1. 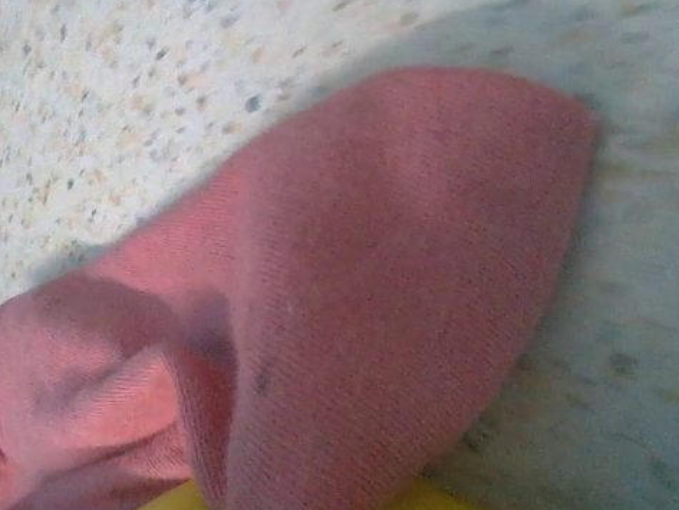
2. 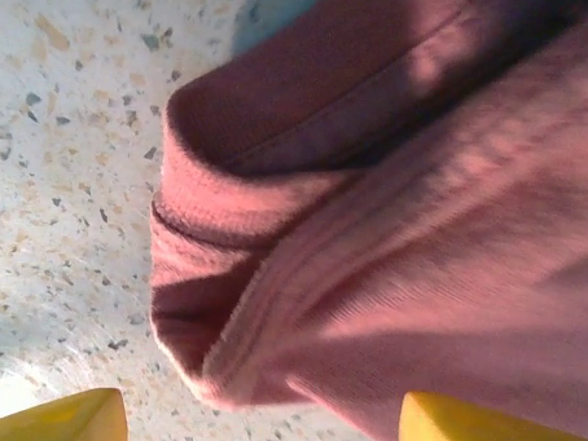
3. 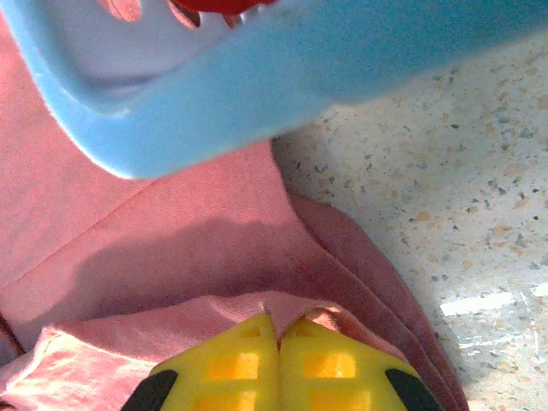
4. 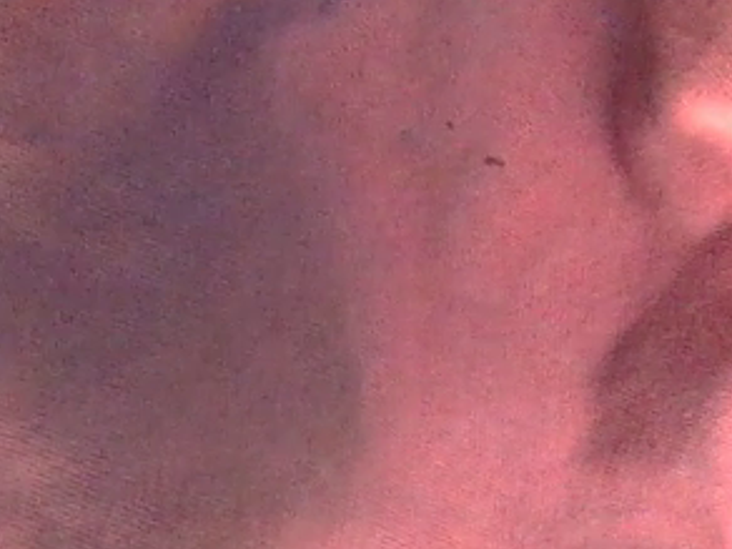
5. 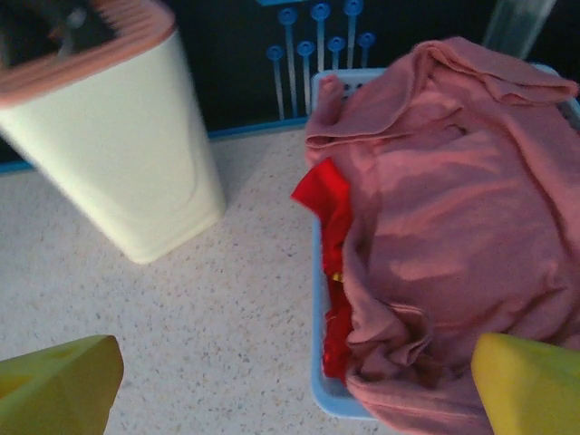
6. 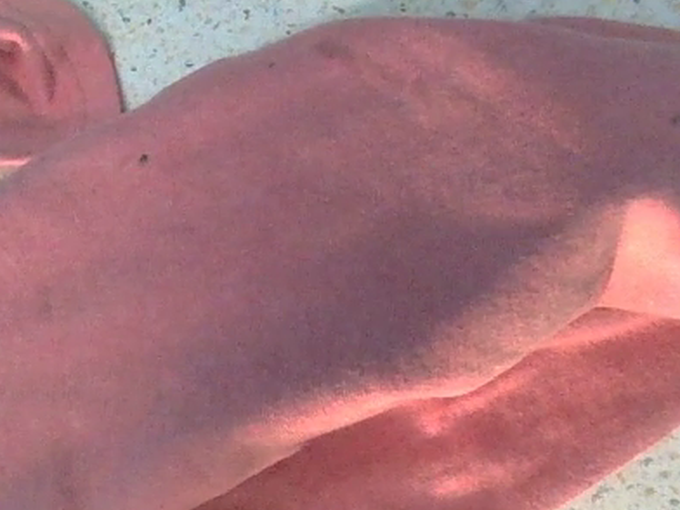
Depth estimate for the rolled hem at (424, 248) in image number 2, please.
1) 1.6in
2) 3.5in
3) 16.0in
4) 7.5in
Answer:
2
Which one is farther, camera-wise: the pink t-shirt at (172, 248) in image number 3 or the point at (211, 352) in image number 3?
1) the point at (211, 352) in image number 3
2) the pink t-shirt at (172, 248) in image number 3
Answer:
2
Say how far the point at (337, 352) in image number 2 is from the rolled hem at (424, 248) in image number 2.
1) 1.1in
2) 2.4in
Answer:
1
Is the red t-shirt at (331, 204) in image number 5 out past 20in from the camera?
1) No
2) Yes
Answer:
1
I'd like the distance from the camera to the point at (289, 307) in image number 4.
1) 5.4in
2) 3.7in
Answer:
1
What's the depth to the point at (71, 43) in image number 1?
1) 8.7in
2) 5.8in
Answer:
2
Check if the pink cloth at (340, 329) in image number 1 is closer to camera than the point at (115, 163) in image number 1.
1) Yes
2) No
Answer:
1
